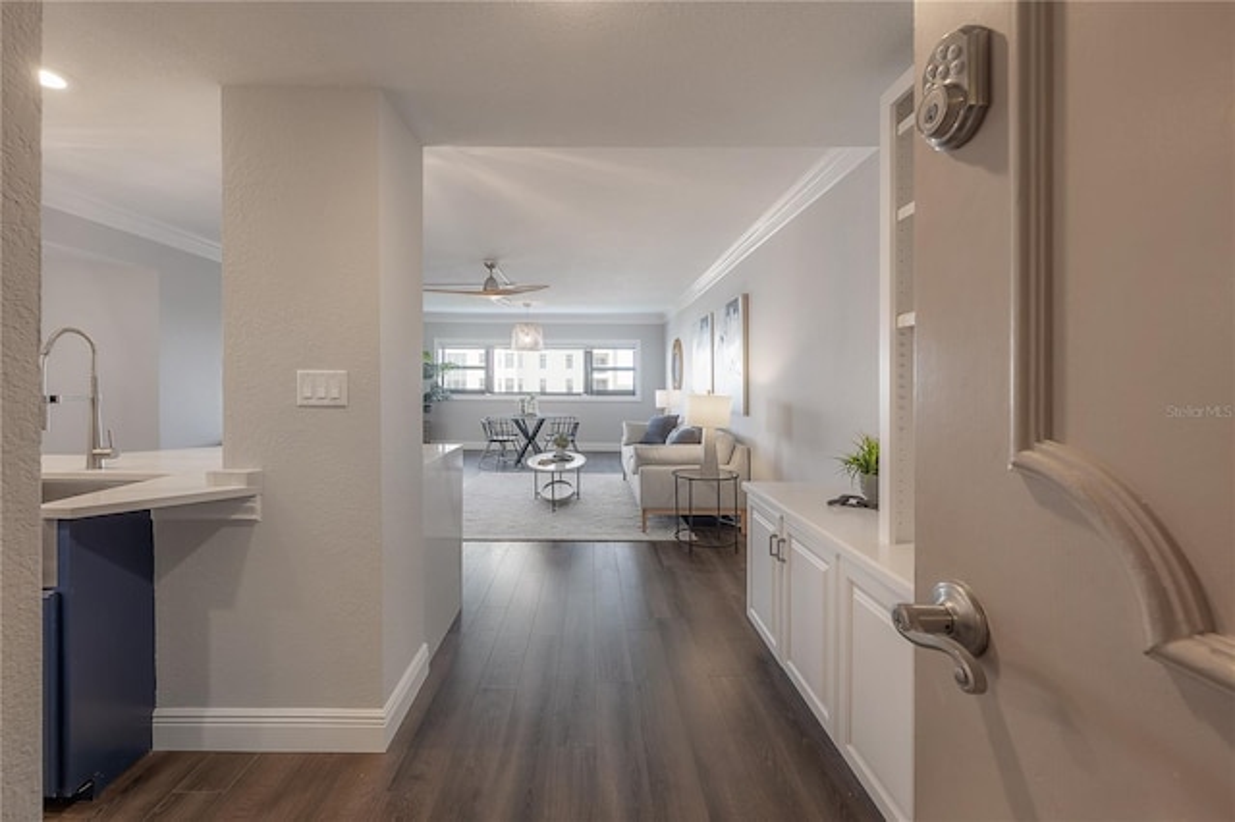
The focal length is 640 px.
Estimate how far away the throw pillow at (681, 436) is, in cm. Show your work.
Edge pixels: (666, 438), (702, 437)
Real size ~ 34.6 cm
Size in the image = sqrt((702 - 666)**2 + (438 - 437)**2) = 36 px
Distance from the camera = focal length * real size / size in the image = 640 * 34.6 / 36 = 615.1 cm
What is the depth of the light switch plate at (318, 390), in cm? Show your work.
Edge pixels: (296, 388), (347, 388)
Real size ~ 17.6 cm
Size in the image = 347 - 296 = 51 px
Distance from the camera = focal length * real size / size in the image = 640 * 17.6 / 51 = 220.9 cm
